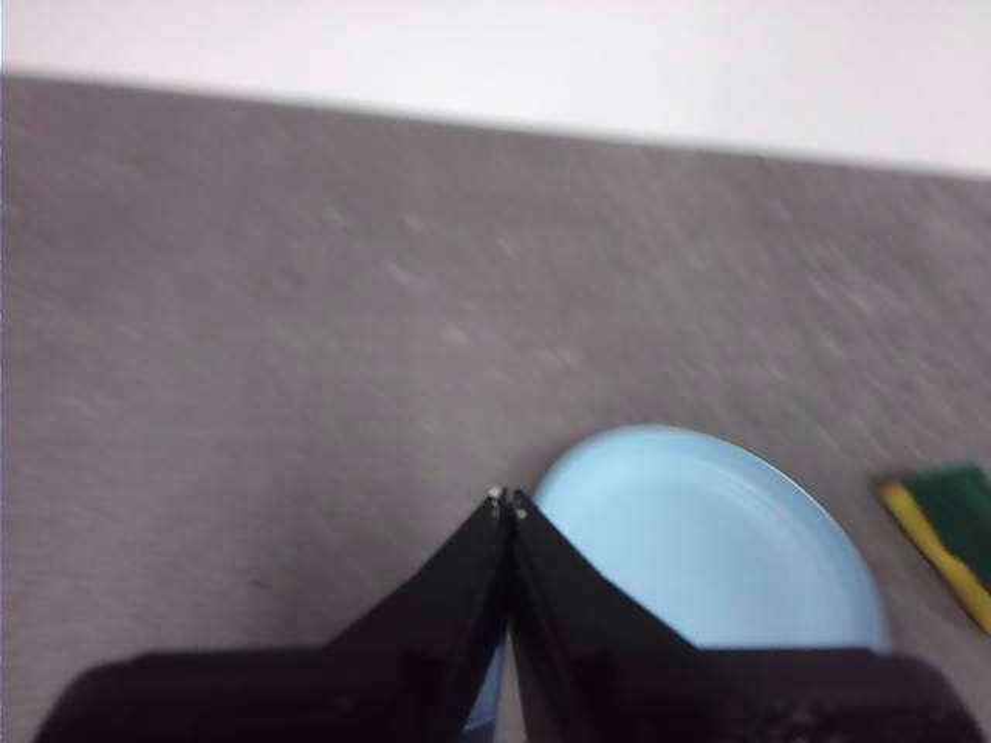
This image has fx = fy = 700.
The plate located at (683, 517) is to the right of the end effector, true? Yep
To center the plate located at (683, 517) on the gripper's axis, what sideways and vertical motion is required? It's 109 millimetres to the right and 165 millimetres down in the gripper's frame.
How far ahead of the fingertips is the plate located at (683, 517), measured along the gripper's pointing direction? It's 262 millimetres.
